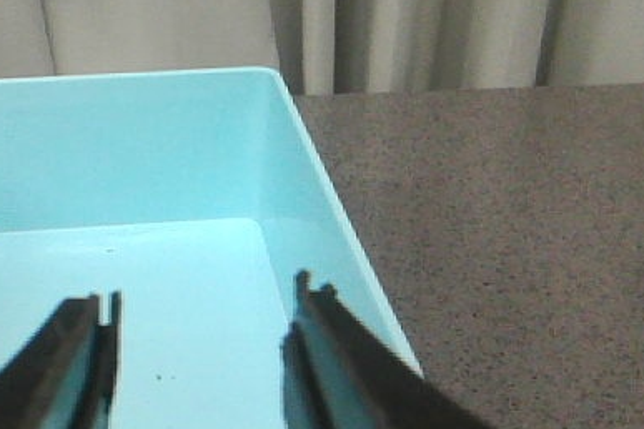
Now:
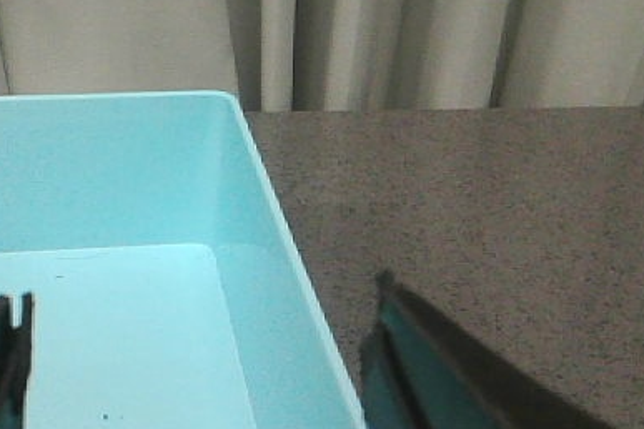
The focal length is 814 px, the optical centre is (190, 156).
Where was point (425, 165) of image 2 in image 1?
[470, 142]
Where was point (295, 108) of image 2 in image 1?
[338, 90]
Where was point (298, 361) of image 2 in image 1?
hidden
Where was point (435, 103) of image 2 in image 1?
[479, 83]
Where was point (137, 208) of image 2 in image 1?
[184, 184]
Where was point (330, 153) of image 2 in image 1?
[374, 133]
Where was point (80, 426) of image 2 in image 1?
[135, 387]
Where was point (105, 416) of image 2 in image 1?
[158, 376]
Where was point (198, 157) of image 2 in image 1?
[243, 132]
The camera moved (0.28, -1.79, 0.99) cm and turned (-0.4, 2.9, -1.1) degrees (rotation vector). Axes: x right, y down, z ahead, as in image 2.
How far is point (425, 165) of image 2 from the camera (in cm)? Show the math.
Same point in image 1: (470, 142)
Lens distortion: small
Corrected for the turn = (470, 142) rotated by (0.4, -2.9, 1.1) degrees = (425, 141)
Parallax in y = 141 - 165 = -24 px
Pixels from centre = 141 - 156 = -15 px
Depth = (focal length × move down - pixels from centre × move ahead) / parallax = (814 × (-1.79) - (-15) × 0.99) / (-24) = (-1457.06 - (-14.85)) / (-24) = -1442.21 / (-24) = 60.1 cm
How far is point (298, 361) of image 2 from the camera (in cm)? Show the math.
Same point in image 1: hidden, so can't triangulate
Depth ≈ 30.8 cm
